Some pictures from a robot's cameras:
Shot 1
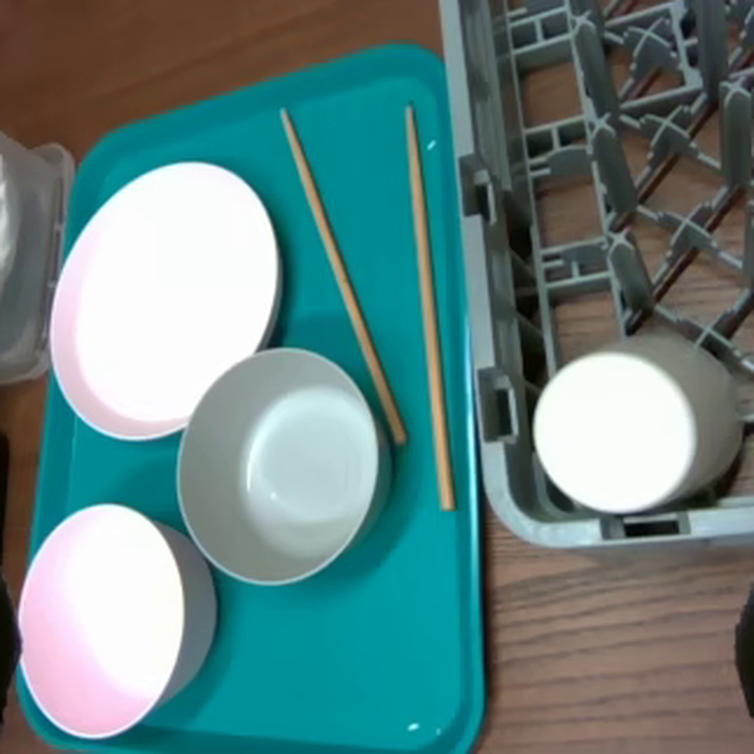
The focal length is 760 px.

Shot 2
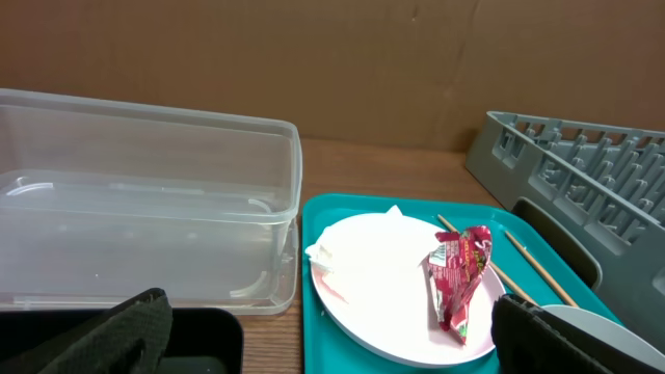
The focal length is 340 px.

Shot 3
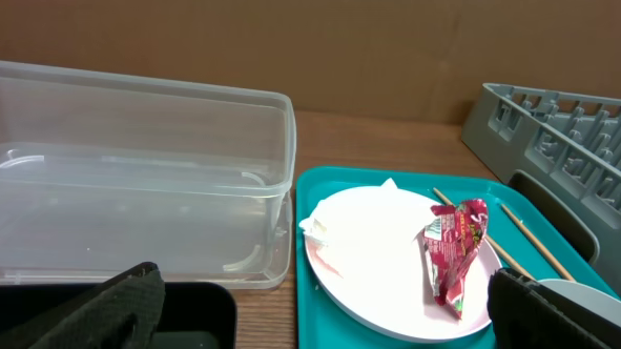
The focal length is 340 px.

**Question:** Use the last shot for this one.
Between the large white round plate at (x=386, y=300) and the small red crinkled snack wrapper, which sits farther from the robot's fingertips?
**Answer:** The small red crinkled snack wrapper.

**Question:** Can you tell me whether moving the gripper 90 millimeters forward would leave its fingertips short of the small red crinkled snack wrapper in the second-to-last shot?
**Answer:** Yes.

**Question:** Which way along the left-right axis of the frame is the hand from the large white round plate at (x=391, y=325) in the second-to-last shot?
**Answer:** Left.

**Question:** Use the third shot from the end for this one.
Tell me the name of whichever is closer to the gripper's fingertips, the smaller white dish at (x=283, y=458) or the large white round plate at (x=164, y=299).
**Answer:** The smaller white dish.

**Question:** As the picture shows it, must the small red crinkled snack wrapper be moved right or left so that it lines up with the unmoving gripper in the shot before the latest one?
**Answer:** Left.

